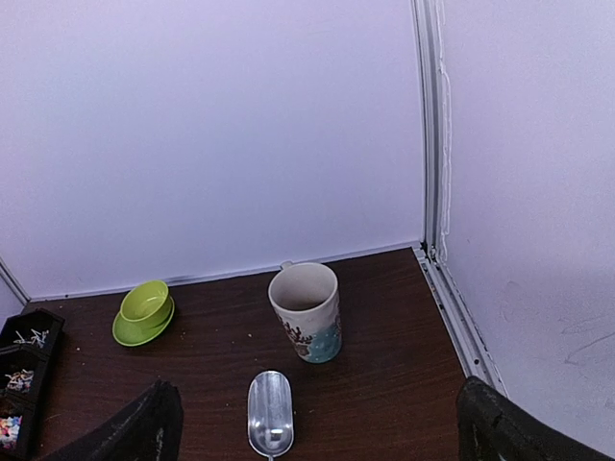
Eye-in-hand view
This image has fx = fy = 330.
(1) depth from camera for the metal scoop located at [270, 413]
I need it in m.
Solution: 0.376 metres.
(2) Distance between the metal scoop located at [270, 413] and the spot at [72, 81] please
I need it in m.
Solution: 0.650 metres.
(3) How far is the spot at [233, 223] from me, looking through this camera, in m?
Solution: 0.631 metres.
